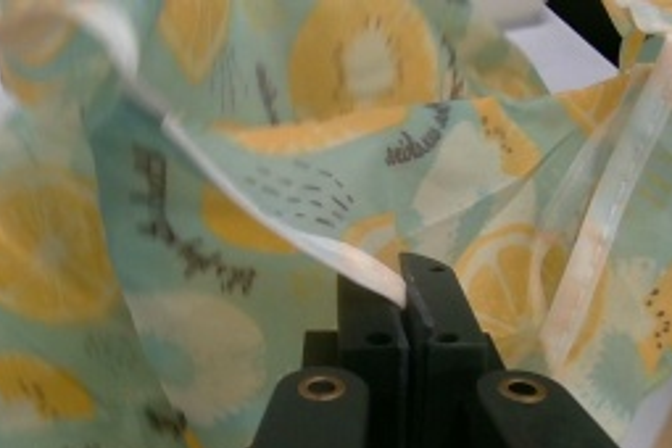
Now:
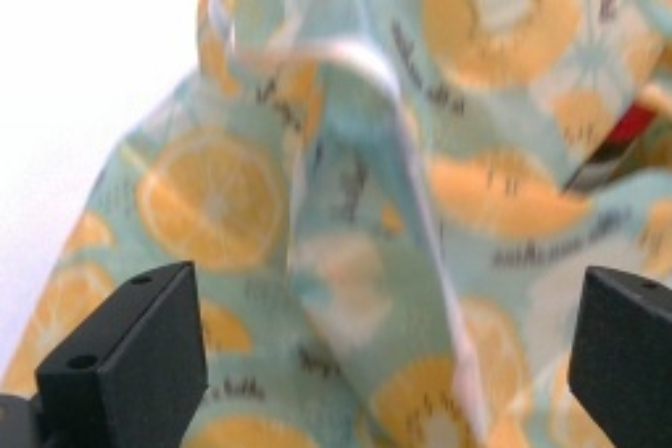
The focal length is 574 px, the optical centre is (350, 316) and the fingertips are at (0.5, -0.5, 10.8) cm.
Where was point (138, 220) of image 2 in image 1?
out of view
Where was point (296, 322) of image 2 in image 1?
[143, 378]
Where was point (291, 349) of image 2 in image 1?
[137, 408]
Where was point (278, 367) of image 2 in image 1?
[124, 430]
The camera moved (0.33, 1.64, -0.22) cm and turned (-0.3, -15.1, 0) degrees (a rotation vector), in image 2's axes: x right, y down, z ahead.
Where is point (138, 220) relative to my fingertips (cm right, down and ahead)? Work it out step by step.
Same point in image 1: out of view, so can't triangulate
Depth by eye ≈ 18.9 cm
Right of the camera = (x − centre x) × depth ÷ focal length = (138 − 350) × 18.9 ÷ 574 = -7.0 cm
Down from the camera = (y − centre y) × depth ÷ focal length = (220 − 316) × 18.9 ÷ 574 = -3.2 cm
From the fingertips = (right, down, depth) − fingertips = (-7.0, -3.2, 18.9) − (0.5, -0.5, 10.8) = (-7.5, -2.7, 8.1) cm
If I closed now, would that point be between the fingertips? no
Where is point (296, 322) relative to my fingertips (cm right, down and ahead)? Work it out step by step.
Same point in image 1: (143, 378)
Lens distortion: small
Without the rotation = (143, 378) rotated by (0.3, 15.1, 0) degrees = (303, 372)
Disparity in y = 372 − 322 = 50 px
Pixels from centre = 372 − 316 = 56 px
Depth = (focal length × move down − pixels from centre × move ahead) ÷ disparity = (574 × 1.64 − 56 × (-0.22)) ÷ 50 = (941.36 − (-12.32)) ÷ 50 = 953.68 ÷ 50 = 19.1 cm
Right of the camera = (x − centre x) × depth ÷ focal length = (296 − 350) × 19.1 ÷ 574 = -1.8 cm
Down from the camera = (y − centre y) × depth ÷ focal length = (322 − 316) × 19.1 ÷ 574 = 0.2 cm
From the fingertips = (right, down, depth) − fingertips = (-1.8, 0.2, 19.1) − (0.5, -0.5, 10.8) = (-2.3, 0.7, 8.3) cm
If I closed now, would that point be between the fingertips? no
